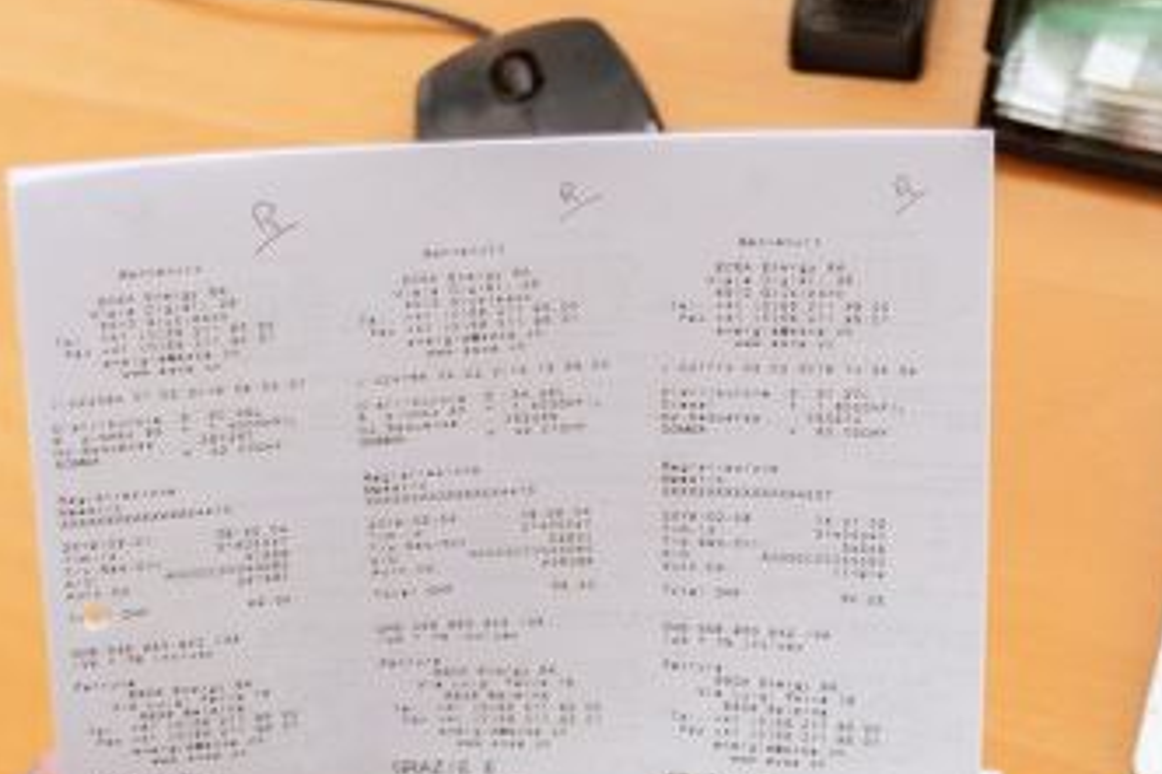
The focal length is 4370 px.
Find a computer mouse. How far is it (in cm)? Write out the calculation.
Pixel: (537, 89)
Edges: (418, 96), (642, 82)
Apparent size = √((642 - 418)² + (96 - 82)²) = 224 px
Real size ≈ 6.0 cm
Distance = focal length × real size / apparent size = 4370 × 6.0 / 224 = 117.1 cm
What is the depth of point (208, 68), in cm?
120.1
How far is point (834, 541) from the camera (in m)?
1.085
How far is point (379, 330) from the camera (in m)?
1.080
